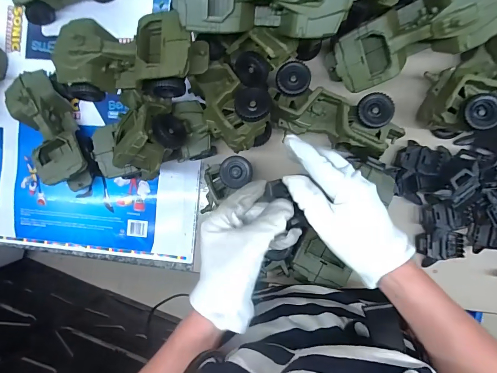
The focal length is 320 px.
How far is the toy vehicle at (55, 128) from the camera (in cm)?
50.8
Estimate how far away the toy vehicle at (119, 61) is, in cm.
39.4
